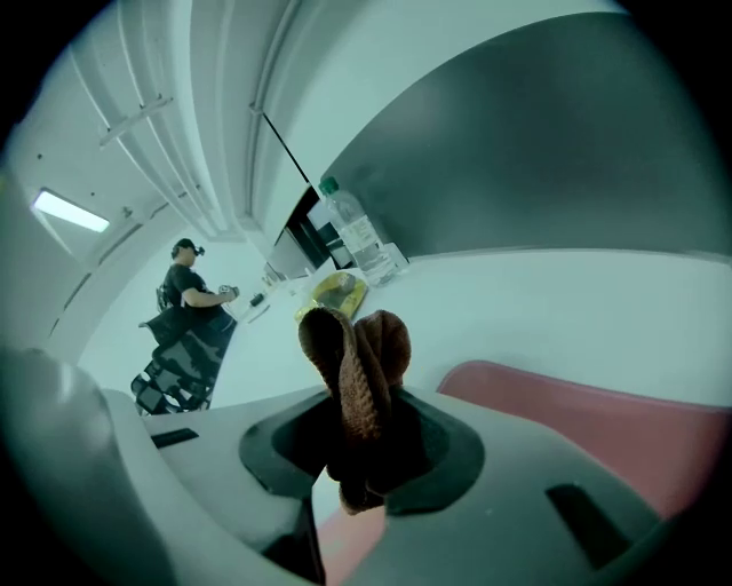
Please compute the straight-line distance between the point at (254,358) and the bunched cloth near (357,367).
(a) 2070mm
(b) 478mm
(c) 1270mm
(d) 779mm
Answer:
(b) 478mm
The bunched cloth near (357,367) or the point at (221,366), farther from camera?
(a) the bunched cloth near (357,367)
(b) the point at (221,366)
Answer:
(b) the point at (221,366)
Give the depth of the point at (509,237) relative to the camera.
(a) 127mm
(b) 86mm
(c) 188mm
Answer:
(c) 188mm
